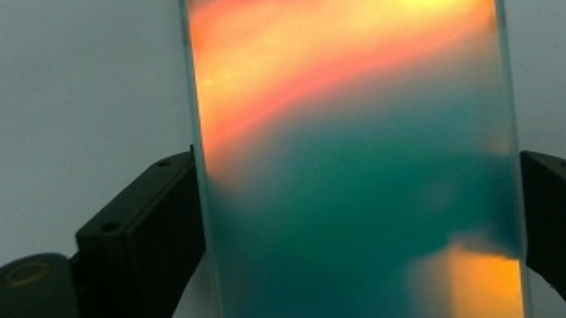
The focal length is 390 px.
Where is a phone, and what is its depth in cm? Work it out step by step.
Location: (355, 152)
Edge pixels: (199, 162), (514, 134)
Size in pixels = sqrt((514 - 199)^2 + (162 - 134)^2) = 316 px
Real size ≈ 6.9 cm
Distance from the camera = focal length * real size / size in pixels = 390 * 6.9 / 316 = 8.5 cm
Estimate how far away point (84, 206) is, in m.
0.10
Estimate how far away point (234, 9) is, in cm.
8.2
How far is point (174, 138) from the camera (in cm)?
8.6
